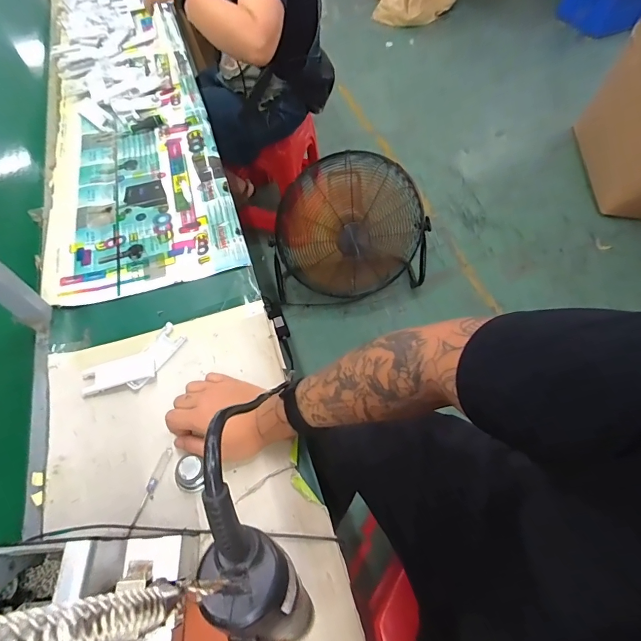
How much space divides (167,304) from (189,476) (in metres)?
0.276

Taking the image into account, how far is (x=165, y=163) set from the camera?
80.8 cm

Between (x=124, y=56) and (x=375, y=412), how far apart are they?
1.193 meters

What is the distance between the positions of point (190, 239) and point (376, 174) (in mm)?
844

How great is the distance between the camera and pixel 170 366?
1.842ft

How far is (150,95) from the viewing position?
931mm

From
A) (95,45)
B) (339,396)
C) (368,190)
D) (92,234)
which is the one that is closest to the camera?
(339,396)

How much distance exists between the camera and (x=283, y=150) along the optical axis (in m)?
1.404

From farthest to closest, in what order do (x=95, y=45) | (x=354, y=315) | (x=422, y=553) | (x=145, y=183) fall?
(x=354, y=315) > (x=95, y=45) > (x=145, y=183) > (x=422, y=553)

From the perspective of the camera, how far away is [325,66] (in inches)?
48.45

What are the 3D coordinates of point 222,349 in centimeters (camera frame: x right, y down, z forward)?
(-14.9, 4.5, 57.6)

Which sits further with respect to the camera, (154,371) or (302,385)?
(154,371)

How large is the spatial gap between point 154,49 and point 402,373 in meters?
1.224

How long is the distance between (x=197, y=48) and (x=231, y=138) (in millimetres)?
322

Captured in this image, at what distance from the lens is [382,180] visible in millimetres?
1314

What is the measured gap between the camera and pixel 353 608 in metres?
0.417

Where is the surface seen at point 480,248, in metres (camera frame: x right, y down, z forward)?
(0.736, -0.331, 1.753)

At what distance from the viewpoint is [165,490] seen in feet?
1.576

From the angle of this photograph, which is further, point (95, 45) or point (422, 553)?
point (95, 45)

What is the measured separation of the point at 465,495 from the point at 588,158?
249.0 cm

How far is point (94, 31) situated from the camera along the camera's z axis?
1.082m

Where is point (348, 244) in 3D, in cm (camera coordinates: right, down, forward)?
(9.5, -25.8, 129.4)

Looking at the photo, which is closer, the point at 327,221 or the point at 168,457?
the point at 168,457
